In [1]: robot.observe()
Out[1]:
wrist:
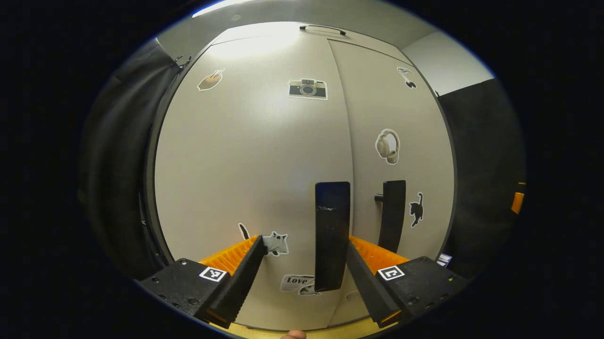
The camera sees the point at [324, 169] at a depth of 155 millimetres.
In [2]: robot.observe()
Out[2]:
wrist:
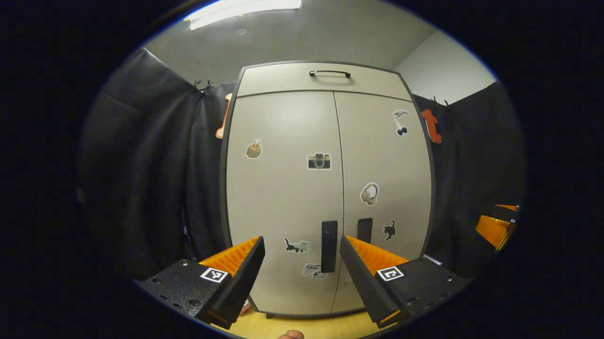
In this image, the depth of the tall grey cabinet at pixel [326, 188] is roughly 286 millimetres.
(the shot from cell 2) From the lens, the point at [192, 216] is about 541 millimetres away.
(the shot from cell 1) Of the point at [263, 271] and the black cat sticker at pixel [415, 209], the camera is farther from the black cat sticker at pixel [415, 209].
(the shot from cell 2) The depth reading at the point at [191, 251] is 507 millimetres.
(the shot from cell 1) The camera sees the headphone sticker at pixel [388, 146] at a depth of 163 millimetres.
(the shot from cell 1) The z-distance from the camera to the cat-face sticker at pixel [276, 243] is 142 millimetres.
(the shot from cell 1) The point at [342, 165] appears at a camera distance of 157 millimetres.
